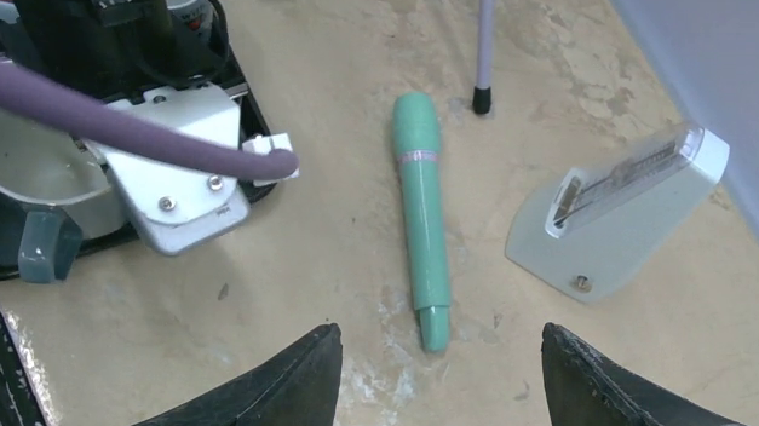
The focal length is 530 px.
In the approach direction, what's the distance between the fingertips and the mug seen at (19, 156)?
around 16.5 cm
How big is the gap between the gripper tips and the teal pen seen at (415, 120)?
around 36.5 cm
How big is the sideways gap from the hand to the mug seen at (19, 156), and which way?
23.6 cm left
